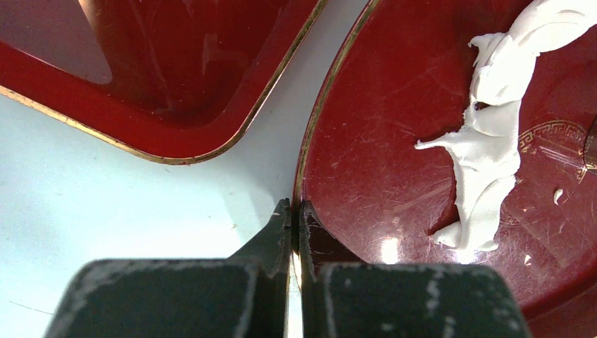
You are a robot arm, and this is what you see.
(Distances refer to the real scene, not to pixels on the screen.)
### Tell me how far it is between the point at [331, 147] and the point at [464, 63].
roughly 7.1 centimetres

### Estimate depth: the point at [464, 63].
roughly 13.5 centimetres

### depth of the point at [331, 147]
roughly 13.8 centimetres

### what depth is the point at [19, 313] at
roughly 15.5 centimetres

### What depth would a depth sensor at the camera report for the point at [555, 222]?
roughly 19.5 centimetres

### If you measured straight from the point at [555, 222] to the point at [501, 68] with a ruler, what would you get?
roughly 12.7 centimetres

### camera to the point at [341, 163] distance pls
roughly 14.3 centimetres

